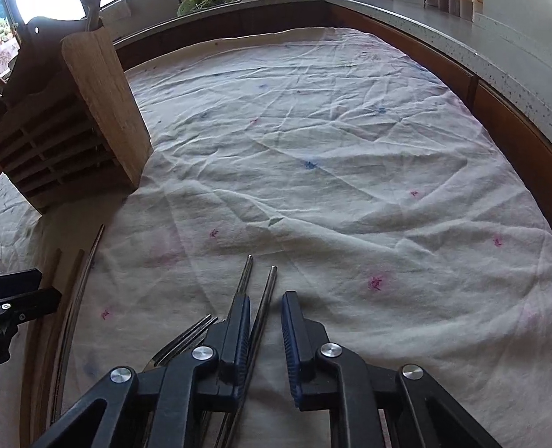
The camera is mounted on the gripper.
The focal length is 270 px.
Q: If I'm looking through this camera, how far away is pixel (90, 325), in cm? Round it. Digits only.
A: 13
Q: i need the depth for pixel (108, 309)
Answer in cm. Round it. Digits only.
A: 14
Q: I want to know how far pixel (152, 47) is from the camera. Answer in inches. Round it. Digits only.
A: 36
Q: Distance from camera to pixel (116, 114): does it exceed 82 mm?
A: Yes.
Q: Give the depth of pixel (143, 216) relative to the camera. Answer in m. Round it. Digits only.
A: 0.18
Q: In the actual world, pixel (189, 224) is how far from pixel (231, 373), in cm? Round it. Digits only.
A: 11
